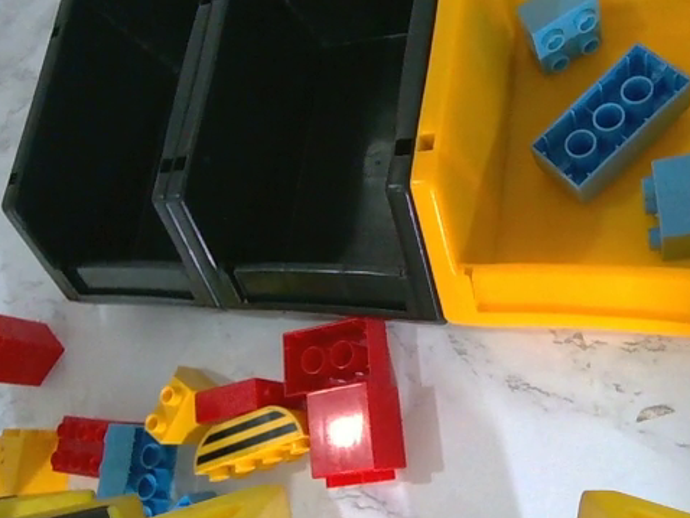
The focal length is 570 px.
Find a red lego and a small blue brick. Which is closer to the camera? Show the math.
Red lego: pixel (13, 351), depth ≈ 34.7 cm
Small blue brick: pixel (677, 192), depth ≈ 21.3 cm
Comparison: 21.3 < 34.7
Closer to the camera: small blue brick
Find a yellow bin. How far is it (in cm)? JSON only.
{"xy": [529, 271], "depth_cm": 21.4}
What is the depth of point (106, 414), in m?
0.34
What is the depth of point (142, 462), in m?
0.29
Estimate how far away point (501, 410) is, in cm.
25.3
